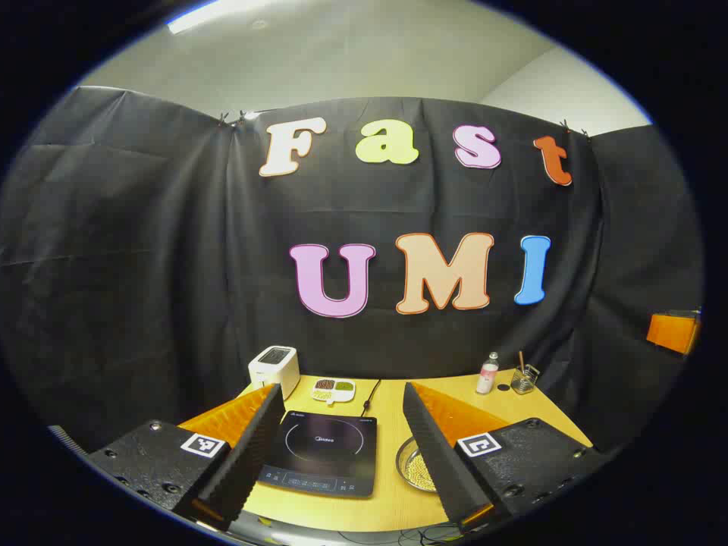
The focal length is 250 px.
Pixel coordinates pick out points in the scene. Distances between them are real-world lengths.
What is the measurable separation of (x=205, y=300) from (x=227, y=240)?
0.291 metres

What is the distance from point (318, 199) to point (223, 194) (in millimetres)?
425

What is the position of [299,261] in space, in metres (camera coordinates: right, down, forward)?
(-0.236, -0.050, 0.860)

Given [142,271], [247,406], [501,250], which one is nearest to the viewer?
[247,406]

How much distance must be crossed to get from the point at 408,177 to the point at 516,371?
2.930 feet

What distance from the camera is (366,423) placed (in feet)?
1.809

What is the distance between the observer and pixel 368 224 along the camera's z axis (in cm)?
81.2

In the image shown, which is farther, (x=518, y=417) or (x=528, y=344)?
(x=528, y=344)

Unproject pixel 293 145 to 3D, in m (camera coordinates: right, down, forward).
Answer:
(-0.267, -0.574, 0.808)

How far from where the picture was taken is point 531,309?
0.772 meters

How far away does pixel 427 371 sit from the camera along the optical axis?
33.59 inches

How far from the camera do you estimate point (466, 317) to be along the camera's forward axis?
809 millimetres

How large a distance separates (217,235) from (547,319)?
4.498 ft

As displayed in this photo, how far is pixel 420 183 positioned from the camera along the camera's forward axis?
2.533 feet

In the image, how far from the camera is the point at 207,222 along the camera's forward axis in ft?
2.547

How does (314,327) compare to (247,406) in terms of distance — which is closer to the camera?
(247,406)

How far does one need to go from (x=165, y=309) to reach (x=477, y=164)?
123.3 centimetres

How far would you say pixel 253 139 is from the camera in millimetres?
818

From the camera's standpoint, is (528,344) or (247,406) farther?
(528,344)

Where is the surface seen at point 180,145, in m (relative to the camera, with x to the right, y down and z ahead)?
(-0.674, -0.562, 0.591)

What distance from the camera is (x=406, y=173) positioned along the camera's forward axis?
0.774 meters

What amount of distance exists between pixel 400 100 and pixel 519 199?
63.4 centimetres

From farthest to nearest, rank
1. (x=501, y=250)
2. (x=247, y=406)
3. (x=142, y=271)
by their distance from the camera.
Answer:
(x=501, y=250) → (x=142, y=271) → (x=247, y=406)
